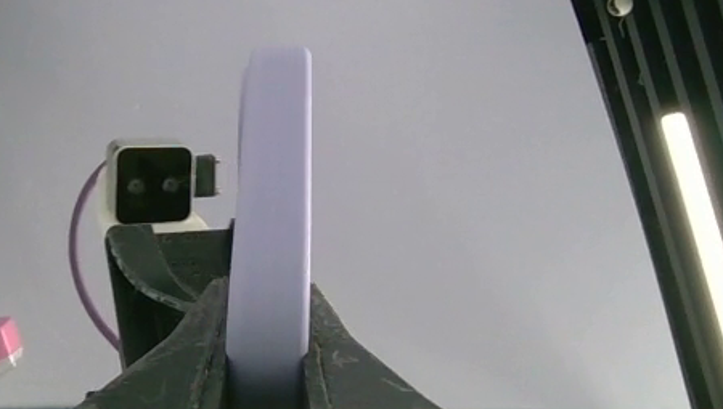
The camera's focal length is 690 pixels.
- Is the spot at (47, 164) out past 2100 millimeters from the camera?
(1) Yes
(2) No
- (2) No
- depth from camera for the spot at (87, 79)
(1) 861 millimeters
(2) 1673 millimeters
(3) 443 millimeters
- (1) 861 millimeters
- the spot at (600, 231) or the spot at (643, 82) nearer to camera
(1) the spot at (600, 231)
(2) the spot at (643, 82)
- (1) the spot at (600, 231)
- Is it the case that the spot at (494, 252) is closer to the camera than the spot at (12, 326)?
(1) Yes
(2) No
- (2) No
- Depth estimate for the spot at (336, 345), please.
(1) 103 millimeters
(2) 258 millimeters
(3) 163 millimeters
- (1) 103 millimeters
